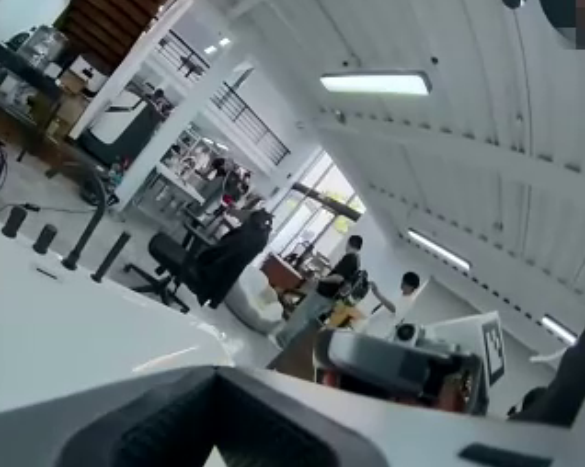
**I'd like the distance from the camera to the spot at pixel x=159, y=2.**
About 102.1 in from the camera.

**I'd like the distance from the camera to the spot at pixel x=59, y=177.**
About 83.7 in from the camera.

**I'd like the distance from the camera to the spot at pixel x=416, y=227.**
About 185.0 in from the camera.

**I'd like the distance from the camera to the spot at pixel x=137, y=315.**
About 29.7 in from the camera.

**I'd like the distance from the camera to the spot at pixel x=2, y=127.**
About 62.0 in from the camera.

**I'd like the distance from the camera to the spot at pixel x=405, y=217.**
About 186.3 in from the camera.

